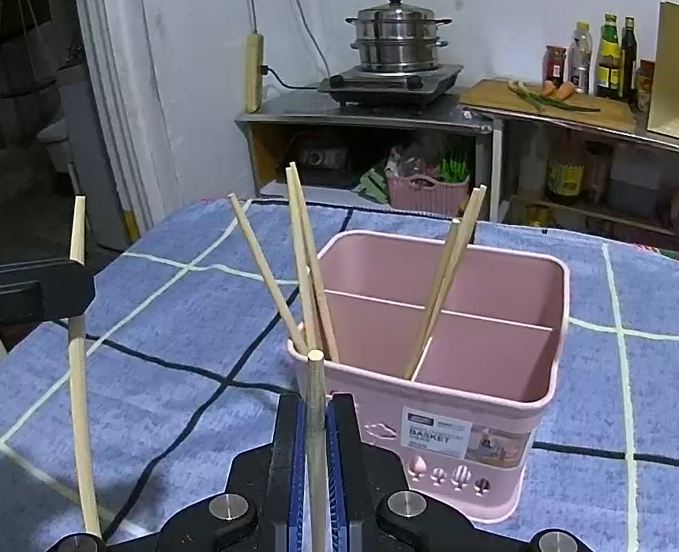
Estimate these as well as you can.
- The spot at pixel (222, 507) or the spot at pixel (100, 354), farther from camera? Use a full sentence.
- Measured from the camera, the farther of the spot at pixel (222, 507) and the spot at pixel (100, 354) is the spot at pixel (100, 354).
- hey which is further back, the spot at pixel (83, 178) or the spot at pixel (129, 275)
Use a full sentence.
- In terms of distance to the camera, between the spot at pixel (83, 178) and the spot at pixel (129, 275) the larger belongs to the spot at pixel (83, 178).
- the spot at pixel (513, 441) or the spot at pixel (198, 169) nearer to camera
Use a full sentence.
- Depth-wise, of the spot at pixel (513, 441) and the spot at pixel (198, 169), the nearer is the spot at pixel (513, 441).
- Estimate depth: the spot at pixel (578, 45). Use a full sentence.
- The depth of the spot at pixel (578, 45) is 123.2 centimeters.
